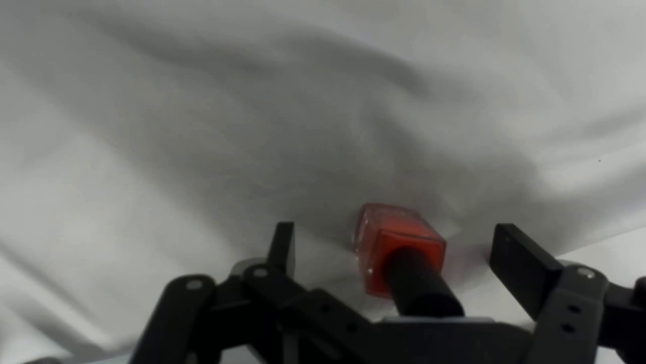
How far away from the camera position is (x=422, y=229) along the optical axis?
0.487ft

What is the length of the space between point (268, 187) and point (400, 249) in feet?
0.228

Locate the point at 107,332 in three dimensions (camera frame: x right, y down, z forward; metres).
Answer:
(-0.112, 0.077, 0.192)

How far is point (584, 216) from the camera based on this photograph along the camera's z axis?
176mm

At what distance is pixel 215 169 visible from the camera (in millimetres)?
172

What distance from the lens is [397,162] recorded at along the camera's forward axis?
17.1 centimetres

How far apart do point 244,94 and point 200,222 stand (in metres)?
0.064

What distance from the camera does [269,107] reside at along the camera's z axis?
0.165 m

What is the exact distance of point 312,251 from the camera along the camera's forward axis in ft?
0.593

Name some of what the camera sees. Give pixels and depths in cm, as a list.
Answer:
- red nail polish bottle (396,241): 13.7 cm
- cap (424,289): 11.4 cm

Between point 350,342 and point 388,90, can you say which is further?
point 388,90

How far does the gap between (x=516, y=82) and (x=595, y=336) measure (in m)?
0.115

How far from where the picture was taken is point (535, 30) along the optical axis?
0.518ft

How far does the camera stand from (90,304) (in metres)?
0.188

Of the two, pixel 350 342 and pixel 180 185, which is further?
pixel 180 185

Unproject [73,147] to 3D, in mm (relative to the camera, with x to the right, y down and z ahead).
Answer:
(-115, -17, 170)

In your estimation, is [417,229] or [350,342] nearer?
[350,342]

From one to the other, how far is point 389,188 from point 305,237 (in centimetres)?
4.7
